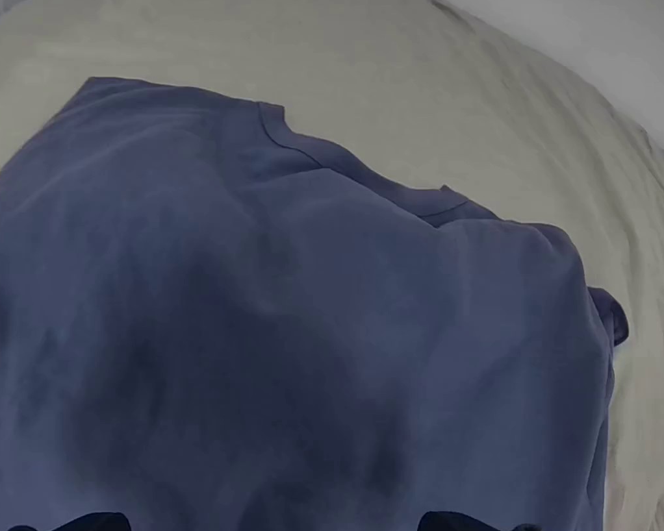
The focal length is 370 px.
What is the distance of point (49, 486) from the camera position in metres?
0.092

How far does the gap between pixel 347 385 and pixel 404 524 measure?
0.063m

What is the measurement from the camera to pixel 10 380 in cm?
10.8

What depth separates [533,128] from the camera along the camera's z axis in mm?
366

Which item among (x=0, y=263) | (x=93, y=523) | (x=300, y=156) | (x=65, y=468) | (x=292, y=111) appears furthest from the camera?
(x=292, y=111)

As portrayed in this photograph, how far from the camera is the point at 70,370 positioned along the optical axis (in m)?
0.113

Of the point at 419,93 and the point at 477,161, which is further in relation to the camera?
the point at 419,93

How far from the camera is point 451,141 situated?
0.287 meters

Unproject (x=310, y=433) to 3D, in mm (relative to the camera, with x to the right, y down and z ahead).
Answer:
(-7, 64, 132)

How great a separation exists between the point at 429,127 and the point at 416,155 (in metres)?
0.048

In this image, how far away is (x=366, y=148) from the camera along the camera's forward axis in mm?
249

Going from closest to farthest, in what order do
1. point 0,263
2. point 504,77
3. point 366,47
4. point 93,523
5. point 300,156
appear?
1. point 93,523
2. point 0,263
3. point 300,156
4. point 366,47
5. point 504,77

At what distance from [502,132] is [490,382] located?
0.877ft

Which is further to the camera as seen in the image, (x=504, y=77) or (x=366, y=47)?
(x=504, y=77)

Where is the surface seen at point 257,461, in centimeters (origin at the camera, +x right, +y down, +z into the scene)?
(-2.7, 7.2, 12.2)

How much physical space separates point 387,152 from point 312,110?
0.062 meters

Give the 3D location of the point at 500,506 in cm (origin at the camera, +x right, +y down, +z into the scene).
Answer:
(8.0, 10.0, 13.0)

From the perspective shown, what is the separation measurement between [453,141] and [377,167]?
9.1 cm

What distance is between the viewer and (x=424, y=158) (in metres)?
0.261

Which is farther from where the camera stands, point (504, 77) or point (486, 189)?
point (504, 77)

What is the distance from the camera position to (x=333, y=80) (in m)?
0.295

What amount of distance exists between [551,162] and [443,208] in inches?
7.87

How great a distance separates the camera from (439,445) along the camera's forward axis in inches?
5.56
